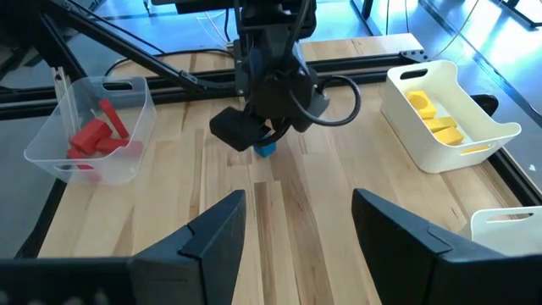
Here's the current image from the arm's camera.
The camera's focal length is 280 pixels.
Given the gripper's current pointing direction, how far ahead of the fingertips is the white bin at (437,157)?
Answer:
about 301 mm
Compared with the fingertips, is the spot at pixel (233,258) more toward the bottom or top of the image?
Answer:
bottom
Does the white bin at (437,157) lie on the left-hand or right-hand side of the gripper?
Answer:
right
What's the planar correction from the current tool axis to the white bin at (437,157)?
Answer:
right by 239 mm; down by 100 mm
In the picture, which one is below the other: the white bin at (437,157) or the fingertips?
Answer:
the fingertips
